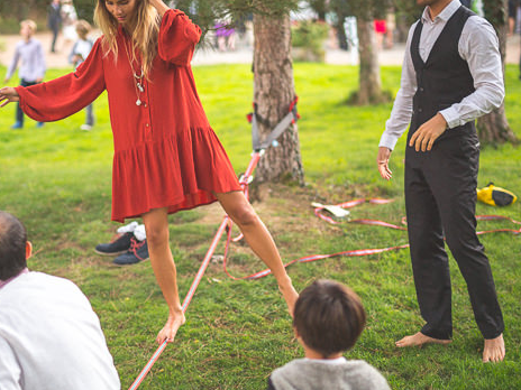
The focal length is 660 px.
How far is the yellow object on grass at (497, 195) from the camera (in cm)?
577.1
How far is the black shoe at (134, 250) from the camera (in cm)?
525.4
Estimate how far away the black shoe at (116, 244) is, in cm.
541.0
